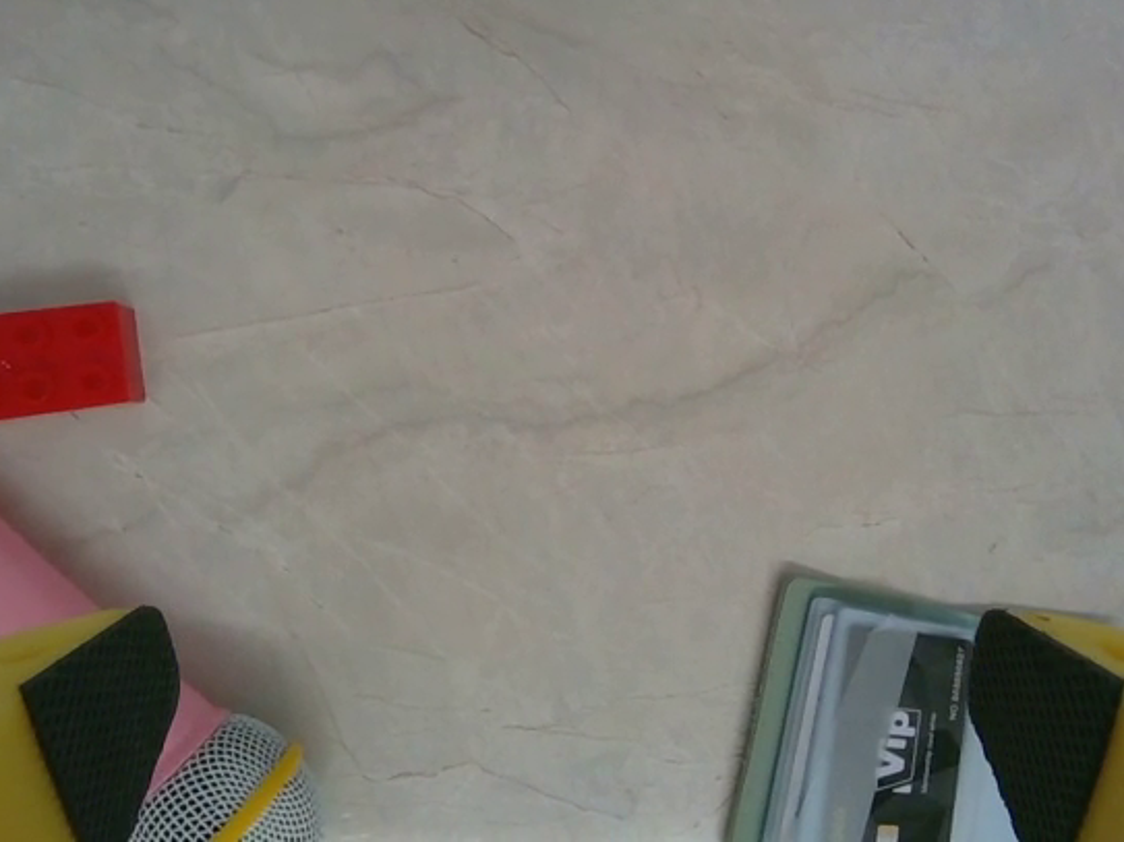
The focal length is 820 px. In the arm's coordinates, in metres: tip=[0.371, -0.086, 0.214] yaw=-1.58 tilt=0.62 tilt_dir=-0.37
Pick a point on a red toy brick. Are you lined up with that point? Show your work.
Red toy brick: at (21, 365)
Spot straight below the gripper: (432, 515)
Error right in the picture ≈ -0.123 m
Error up in the picture ≈ 0.049 m
Picture right, in the arm's axes = (cos(yaw), sin(yaw)) = (cos(-1.58), sin(-1.58)) = (-0.009, -1.000)
Picture up, in the arm's axes = (-sin(yaw), cos(yaw)) = (1.000, -0.009)
Move = error right * picture right + error up * picture up = -0.123 * (-0.009, -1.000) + 0.049 * (1.000, -0.009) = (0.050, 0.123) m
New position = tip + move = (0.371, -0.086) + (0.050, 0.123) = (0.421, 0.037) m
Distance to move = sqrt(0.050^2 + 0.123^2) = 0.133 m
Lined up (within 0.02 m)? 0.133 >= 0.02, so no
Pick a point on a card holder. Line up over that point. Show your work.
Card holder: at (824, 760)
Spot straight below the gripper: (432, 515)
Error right in the picture ≈ 0.141 m
Error up in the picture ≈ -0.092 m
Picture right, in the arm's axes = (cos(yaw), sin(yaw)) = (cos(-1.58), sin(-1.58)) = (-0.009, -1.000)
Picture up, in the arm's axes = (-sin(yaw), cos(yaw)) = (1.000, -0.009)
Move = error right * picture right + error up * picture up = 0.141 * (-0.009, -1.000) + (-0.092) * (1.000, -0.009) = (-0.093, -0.140) m
New position = tip + move = (0.371, -0.086) + (-0.093, -0.140) = (0.278, -0.226) m
Distance to move = sqrt((-0.093)^2 + (-0.140)^2) = 0.168 m
Already lined up (within 0.02 m)? 0.168 >= 0.02, so no
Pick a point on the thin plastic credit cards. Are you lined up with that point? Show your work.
Thin plastic credit cards: at (909, 729)
Spot straight below the gripper: (432, 515)
Error right in the picture ≈ 0.175 m
Error up in the picture ≈ -0.082 m
Picture right, in the arm's axes = (cos(yaw), sin(yaw)) = (cos(-1.58), sin(-1.58)) = (-0.009, -1.000)
Picture up, in the arm's axes = (-sin(yaw), cos(yaw)) = (1.000, -0.009)
Move = error right * picture right + error up * picture up = 0.175 * (-0.009, -1.000) + (-0.082) * (1.000, -0.009) = (-0.084, -0.174) m
New position = tip + move = (0.371, -0.086) + (-0.084, -0.174) = (0.287, -0.260) m
Distance to move = sqrt((-0.084)^2 + (-0.174)^2) = 0.193 m
Lined up (within 0.02 m)? 0.193 >= 0.02, so no
